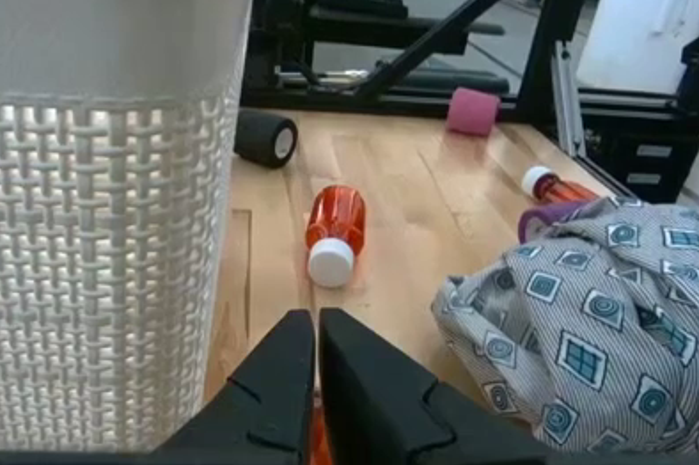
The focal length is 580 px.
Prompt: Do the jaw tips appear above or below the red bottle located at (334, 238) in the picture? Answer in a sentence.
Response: The jaw tips appear below the red bottle located at (334, 238) in the picture.

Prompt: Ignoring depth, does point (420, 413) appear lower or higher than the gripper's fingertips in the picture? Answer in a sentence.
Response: Point (420, 413) is lower in the picture.

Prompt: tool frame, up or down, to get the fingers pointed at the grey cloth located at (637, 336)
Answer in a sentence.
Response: It's down in the gripper's frame.

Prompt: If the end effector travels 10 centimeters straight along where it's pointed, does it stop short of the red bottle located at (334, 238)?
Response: yes

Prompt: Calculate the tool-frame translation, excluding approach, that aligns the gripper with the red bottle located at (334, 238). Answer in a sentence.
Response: The gripper should go 4 centimeters to the right and 8 centimeters down.

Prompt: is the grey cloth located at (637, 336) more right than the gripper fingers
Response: yes

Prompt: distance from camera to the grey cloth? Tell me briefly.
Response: About 23 centimeters from the camera.

